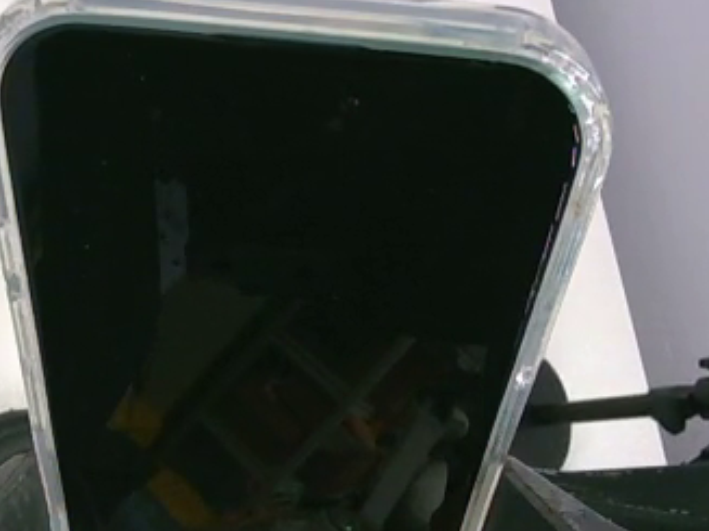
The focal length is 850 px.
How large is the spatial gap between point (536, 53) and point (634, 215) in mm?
768

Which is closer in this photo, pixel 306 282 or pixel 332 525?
pixel 306 282

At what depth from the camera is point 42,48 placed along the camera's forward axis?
0.095 metres

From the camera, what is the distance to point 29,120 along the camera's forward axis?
99 mm

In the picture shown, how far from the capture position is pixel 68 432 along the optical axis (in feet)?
0.423

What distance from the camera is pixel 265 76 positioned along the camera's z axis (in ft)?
0.318

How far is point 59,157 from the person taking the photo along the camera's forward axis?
0.102 m

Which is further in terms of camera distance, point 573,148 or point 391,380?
point 391,380

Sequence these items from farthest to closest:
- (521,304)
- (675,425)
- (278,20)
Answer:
(675,425) → (521,304) → (278,20)

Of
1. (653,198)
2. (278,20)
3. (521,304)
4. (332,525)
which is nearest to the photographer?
(278,20)

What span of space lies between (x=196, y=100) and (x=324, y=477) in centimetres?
6.5

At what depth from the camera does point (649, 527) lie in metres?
0.220

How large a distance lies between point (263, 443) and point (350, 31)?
0.065 metres

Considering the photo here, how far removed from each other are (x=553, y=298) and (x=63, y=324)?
6.7 centimetres

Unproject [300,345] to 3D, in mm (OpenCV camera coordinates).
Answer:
(-8, 11, 119)

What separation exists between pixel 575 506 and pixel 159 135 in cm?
7.3

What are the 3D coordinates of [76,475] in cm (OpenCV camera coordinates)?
(-4.6, 3.5, 13.5)

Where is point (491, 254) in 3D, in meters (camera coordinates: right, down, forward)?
(0.017, -0.001, 0.110)

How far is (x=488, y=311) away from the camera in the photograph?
0.115m

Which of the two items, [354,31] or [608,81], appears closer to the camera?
[354,31]

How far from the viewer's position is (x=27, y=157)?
10.2 centimetres

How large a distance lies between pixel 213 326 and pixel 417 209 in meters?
0.033

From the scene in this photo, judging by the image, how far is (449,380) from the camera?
0.122 metres
